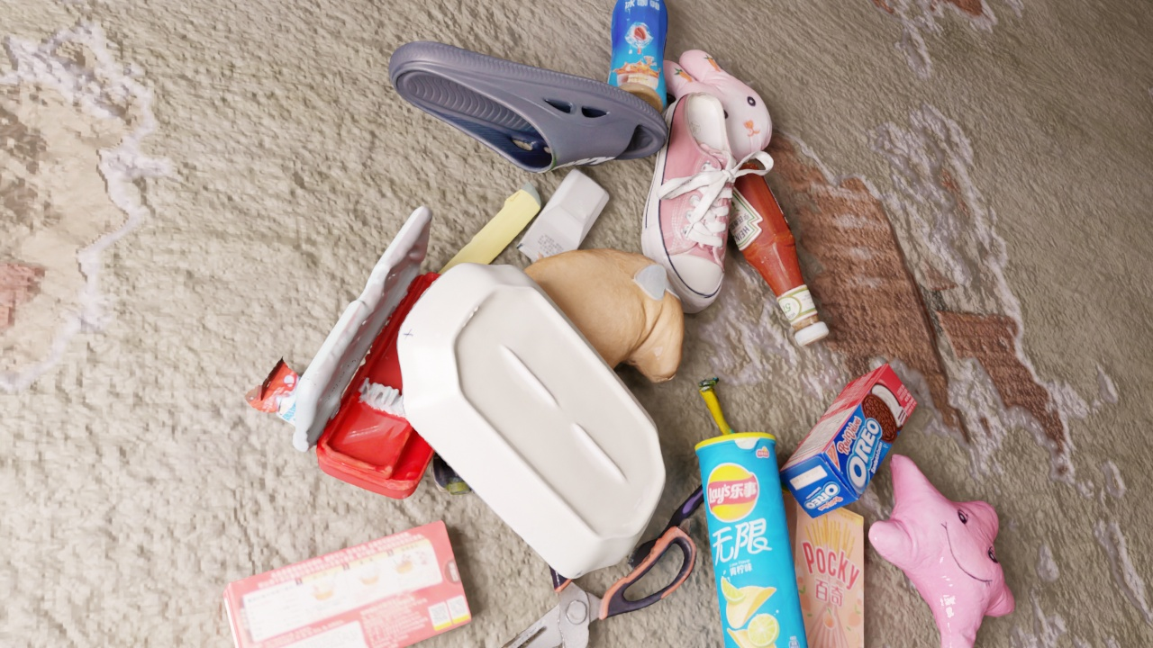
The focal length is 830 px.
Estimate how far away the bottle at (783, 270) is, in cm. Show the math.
Edges: (735, 180), (816, 341)
Physical size across the view ≈ 19.5 cm
Size in pixels = √((816 − 735)² + (341 − 180)²) = 180 px
Depth = focal length × physical size / size in pixels = 830 × 19.5 / 180 = 89.9 cm
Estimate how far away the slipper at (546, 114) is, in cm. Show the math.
Edges: (389, 79), (664, 144)
Physical size across the view ≈ 26.4 cm
Size in pixels = √((664 − 389)² + (144 − 79)²) = 283 px
Depth = focal length × physical size / size in pixels = 830 × 26.4 / 283 = 77.4 cm
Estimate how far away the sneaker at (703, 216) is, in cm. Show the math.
Edges: (704, 93), (686, 312)
Physical size across the view ≈ 22.2 cm
Size in pixels = √((704 − 686)² + (312 − 93)²) = 220 px
Depth = focal length × physical size / size in pixels = 830 × 22.2 / 220 = 83.8 cm
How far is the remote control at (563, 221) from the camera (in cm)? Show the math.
Edges: (593, 179), (533, 261)
Physical size across the view ≈ 9.7 cm
Size in pixels = √((593 − 533)² + (261 − 179)²) = 102 px
Depth = focal length × physical size / size in pixels = 830 × 9.7 / 102 = 78.9 cm
